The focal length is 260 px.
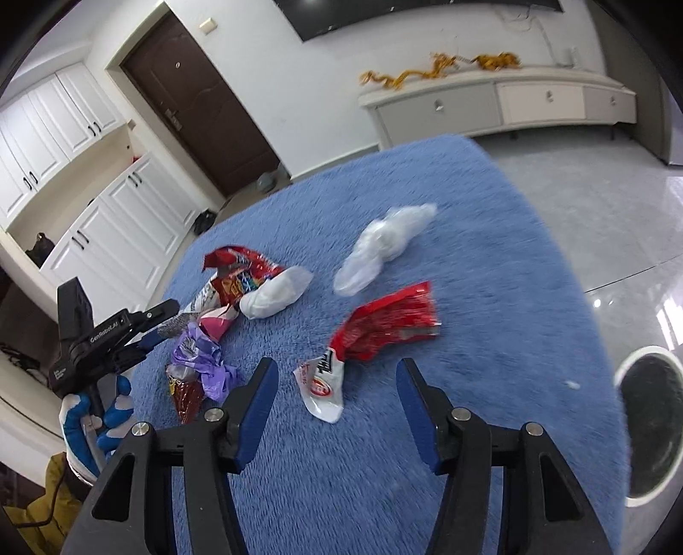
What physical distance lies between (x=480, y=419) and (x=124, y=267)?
203.7cm

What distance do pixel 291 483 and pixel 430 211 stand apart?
8.53 inches

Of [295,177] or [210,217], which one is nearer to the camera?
[295,177]

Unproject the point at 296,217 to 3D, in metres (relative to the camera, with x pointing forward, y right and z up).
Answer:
(0.330, -0.052, 0.104)

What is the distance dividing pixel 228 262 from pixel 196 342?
0.269 ft

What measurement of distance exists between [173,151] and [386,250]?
246.4cm

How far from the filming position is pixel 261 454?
6.24 inches

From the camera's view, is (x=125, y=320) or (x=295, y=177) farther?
(x=295, y=177)

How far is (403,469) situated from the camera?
0.385ft

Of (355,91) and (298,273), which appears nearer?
(298,273)

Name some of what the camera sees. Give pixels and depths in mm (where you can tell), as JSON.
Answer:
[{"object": "red-and-white flattened snack wrapper", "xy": [371, 337], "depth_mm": 156}, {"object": "glossy grey tile floor", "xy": [618, 205]}, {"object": "crumpled clear plastic bag", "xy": [384, 243]}]

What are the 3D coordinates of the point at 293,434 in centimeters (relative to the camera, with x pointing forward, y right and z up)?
(15.9, -2.9, -9.3)

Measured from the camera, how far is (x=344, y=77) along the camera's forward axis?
3.250 ft

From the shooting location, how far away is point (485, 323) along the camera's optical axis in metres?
0.145

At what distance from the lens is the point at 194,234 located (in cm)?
209.1

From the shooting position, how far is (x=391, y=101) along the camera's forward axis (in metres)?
0.869

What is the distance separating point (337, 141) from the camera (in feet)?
4.326

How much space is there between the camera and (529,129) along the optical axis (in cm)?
96.7
